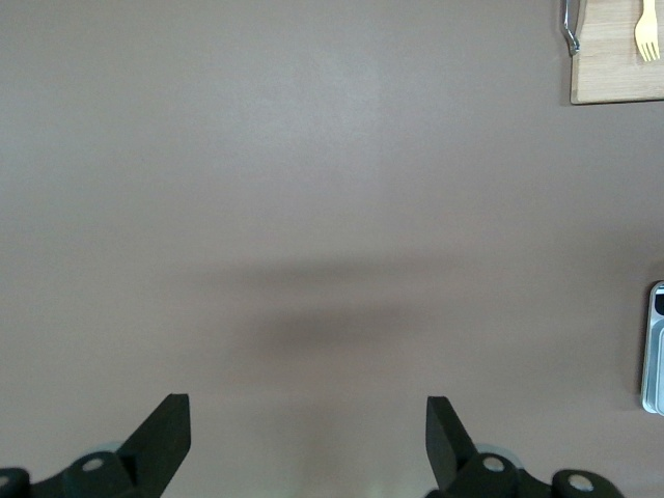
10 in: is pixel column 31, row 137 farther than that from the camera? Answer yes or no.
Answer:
yes
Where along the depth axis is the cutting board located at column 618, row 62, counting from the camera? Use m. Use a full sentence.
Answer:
From where the picture was taken, the cutting board located at column 618, row 62 is about 0.514 m away.
